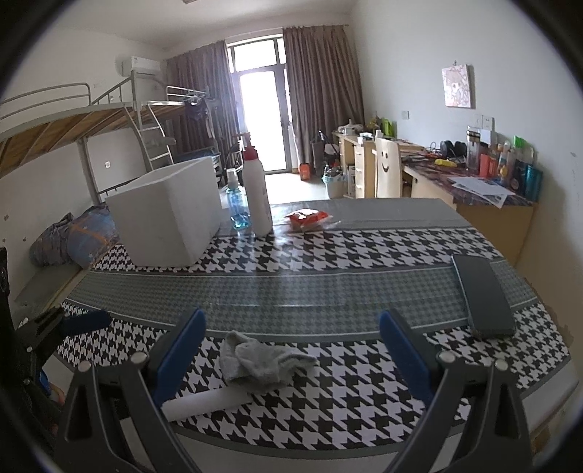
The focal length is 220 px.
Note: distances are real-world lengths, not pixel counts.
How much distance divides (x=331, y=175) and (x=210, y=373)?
2.561 metres

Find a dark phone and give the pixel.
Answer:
(483, 295)

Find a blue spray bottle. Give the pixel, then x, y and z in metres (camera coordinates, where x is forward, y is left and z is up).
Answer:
(237, 206), at (0.450, 0.113, 0.088)

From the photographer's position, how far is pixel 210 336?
0.792 ft

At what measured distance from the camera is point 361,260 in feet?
1.106

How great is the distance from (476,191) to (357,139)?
1.349 meters

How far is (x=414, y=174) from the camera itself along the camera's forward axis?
2.616 feet

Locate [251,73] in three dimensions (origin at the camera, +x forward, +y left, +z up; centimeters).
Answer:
(295.3, 70.8, 304.7)

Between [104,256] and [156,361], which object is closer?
[156,361]

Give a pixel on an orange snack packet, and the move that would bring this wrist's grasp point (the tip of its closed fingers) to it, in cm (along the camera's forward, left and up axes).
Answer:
(308,218), offset (29.4, -3.0, 9.3)

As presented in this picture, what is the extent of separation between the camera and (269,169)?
12.803 ft

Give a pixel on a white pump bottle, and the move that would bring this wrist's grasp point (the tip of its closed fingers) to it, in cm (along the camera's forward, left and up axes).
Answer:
(257,193), offset (26.2, 6.3, 13.6)

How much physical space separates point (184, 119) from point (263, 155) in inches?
65.77

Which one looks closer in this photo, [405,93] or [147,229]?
[147,229]

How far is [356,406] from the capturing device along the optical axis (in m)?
0.156

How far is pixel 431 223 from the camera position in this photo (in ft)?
1.355

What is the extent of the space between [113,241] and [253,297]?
4.800ft

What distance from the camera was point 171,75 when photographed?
2710 millimetres

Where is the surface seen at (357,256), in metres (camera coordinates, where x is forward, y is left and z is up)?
(0.346, -0.105, -0.013)

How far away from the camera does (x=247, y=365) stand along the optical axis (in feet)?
0.532

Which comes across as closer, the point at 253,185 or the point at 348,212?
the point at 253,185
